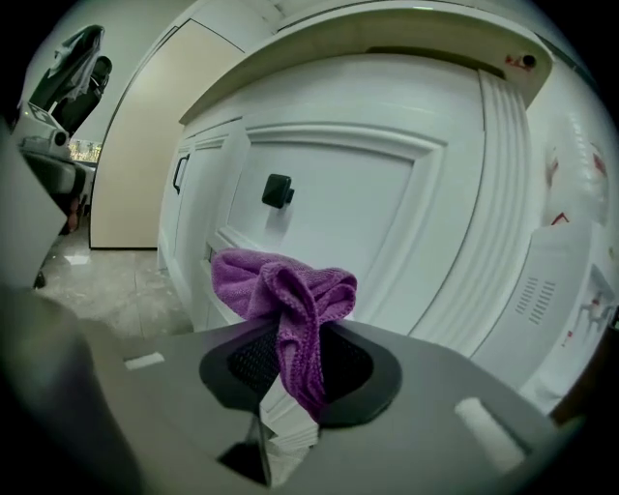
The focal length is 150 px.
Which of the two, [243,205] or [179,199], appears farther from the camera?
[179,199]

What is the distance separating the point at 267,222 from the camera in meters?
0.16

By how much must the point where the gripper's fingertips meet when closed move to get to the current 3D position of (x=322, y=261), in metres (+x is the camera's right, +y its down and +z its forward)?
(0.019, -0.039, 0.018)

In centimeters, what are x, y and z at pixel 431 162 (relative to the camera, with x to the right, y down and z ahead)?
(8.6, -5.8, 7.6)

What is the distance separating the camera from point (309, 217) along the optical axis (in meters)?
0.13

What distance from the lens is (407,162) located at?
0.09 m

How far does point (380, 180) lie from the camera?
9.7cm

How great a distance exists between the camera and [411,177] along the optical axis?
0.281ft

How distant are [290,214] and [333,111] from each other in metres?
0.11

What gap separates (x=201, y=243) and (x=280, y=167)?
211 millimetres

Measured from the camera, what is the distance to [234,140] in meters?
0.19

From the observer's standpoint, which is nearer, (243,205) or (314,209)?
(314,209)

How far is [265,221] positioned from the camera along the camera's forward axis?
15.7 centimetres

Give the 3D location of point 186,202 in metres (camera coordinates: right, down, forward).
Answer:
(-0.320, -0.112, 0.308)

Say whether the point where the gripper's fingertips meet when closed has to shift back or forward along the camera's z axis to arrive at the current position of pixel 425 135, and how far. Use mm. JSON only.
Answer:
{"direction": "back", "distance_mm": 31}

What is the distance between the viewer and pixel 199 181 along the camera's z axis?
0.26 metres

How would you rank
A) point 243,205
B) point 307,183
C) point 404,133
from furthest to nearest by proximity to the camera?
1. point 243,205
2. point 307,183
3. point 404,133

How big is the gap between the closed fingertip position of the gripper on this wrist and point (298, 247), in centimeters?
5.9

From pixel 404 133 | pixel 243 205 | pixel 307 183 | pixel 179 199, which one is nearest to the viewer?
pixel 404 133

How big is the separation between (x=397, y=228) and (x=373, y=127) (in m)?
0.08

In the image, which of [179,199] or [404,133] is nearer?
[404,133]

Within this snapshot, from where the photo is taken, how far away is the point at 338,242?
0.384ft

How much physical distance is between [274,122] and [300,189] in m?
0.10

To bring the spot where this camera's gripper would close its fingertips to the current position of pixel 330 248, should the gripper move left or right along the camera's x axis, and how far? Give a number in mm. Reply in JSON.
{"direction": "right", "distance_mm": 25}

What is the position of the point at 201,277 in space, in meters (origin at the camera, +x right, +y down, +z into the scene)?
(-0.199, 0.061, 0.233)

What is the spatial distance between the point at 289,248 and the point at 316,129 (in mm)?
120
